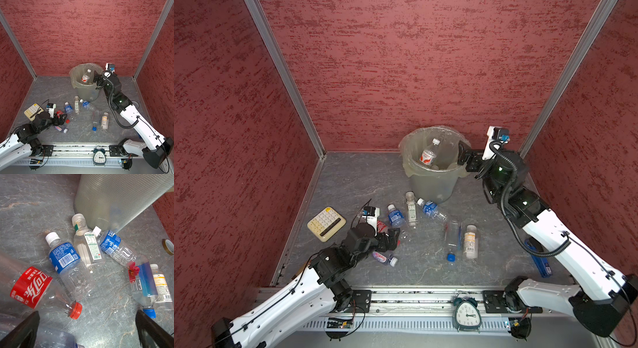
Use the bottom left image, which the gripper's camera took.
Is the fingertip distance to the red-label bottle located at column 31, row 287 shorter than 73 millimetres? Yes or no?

no

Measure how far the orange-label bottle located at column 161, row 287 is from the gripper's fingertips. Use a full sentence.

The Euclidean distance from the gripper fingertips to the orange-label bottle located at column 161, row 287 is 338 millimetres.

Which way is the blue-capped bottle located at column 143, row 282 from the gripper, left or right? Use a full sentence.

From the hand's current position, the blue-capped bottle located at column 143, row 282 is to the right.

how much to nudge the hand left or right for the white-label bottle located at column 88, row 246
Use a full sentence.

With respect to the gripper tips, the lateral displacement of the white-label bottle located at column 88, row 246 is 6 millimetres to the right.

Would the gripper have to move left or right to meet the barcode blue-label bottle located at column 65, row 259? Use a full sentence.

Horizontally, the barcode blue-label bottle located at column 65, row 259 is offset from the gripper to the left.

